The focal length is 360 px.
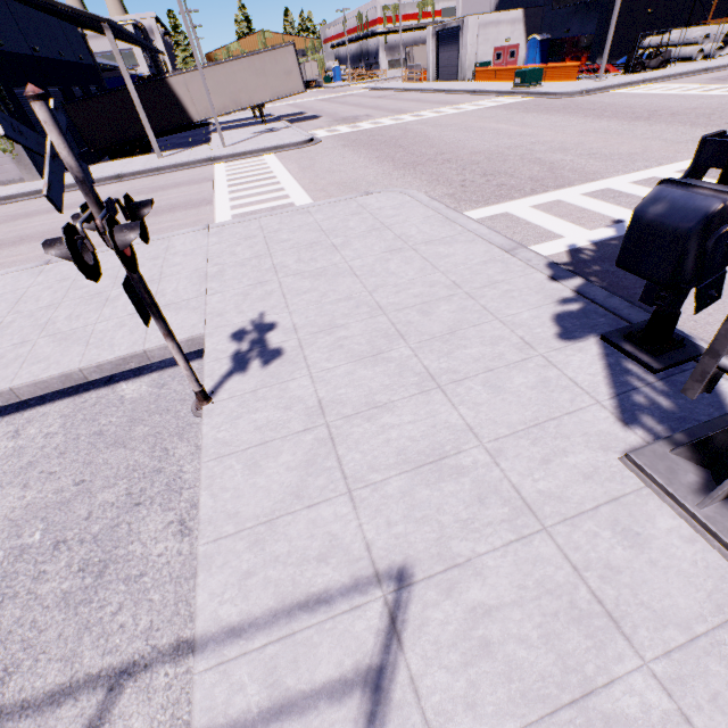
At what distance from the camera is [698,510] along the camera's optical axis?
2.53 m

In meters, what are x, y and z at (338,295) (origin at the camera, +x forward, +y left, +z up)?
(5.68, 0.40, 1.07)

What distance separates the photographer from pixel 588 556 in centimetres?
247

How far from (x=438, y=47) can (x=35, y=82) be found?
37.9 meters

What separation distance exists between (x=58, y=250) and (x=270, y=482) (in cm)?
233

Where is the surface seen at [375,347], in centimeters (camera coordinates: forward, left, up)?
(454, -15, 21)

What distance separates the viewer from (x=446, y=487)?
2982 mm

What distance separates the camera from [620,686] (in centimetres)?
197

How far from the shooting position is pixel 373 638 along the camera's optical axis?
88.9 inches

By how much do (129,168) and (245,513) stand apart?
69.4ft

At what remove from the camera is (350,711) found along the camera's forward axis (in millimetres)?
2016

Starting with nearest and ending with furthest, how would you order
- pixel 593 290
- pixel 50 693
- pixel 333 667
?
pixel 333 667, pixel 50 693, pixel 593 290

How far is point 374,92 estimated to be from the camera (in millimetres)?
43656

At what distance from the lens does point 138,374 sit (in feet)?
17.9

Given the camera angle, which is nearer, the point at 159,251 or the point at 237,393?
the point at 237,393

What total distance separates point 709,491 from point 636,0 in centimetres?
4587

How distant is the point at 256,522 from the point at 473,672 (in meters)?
1.79

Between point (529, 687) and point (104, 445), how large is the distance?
15.5 ft

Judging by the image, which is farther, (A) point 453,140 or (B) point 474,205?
(A) point 453,140

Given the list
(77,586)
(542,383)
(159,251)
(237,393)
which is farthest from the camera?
(159,251)

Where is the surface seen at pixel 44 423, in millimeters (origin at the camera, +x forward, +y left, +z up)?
(4844, 4246, -795)

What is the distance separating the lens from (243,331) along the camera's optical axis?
5.17 m

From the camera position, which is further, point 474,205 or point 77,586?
point 474,205
